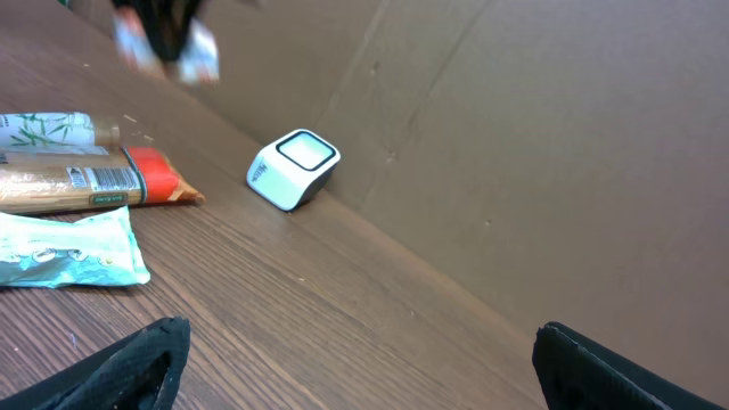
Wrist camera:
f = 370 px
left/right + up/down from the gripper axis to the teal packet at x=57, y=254 Left 0.216 m and down 0.069 m
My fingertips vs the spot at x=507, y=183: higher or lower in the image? Lower
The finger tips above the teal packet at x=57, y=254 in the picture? No
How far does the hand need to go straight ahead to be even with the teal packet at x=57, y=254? 0.147 m
